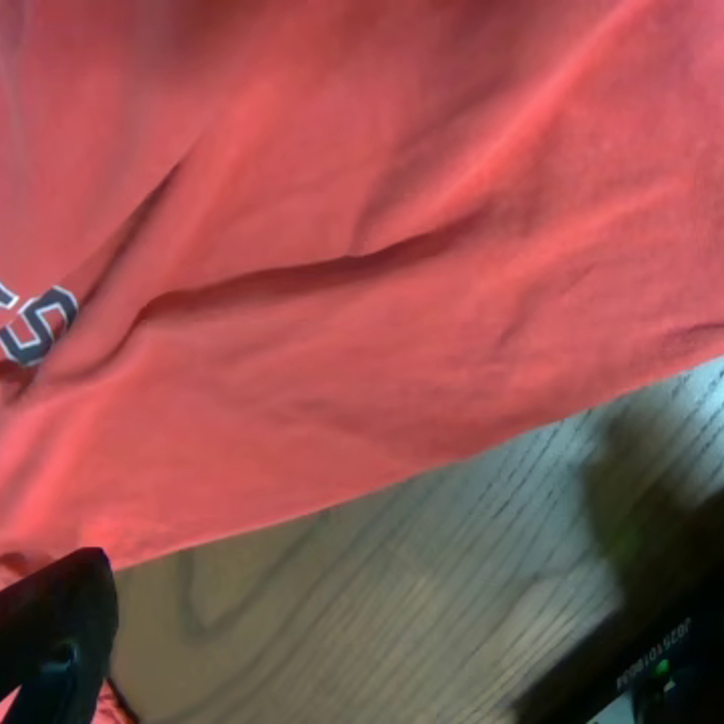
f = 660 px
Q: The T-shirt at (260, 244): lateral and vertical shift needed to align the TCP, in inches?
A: 2.6 to the left, then 0.3 up
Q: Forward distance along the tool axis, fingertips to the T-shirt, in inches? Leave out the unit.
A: 6.7
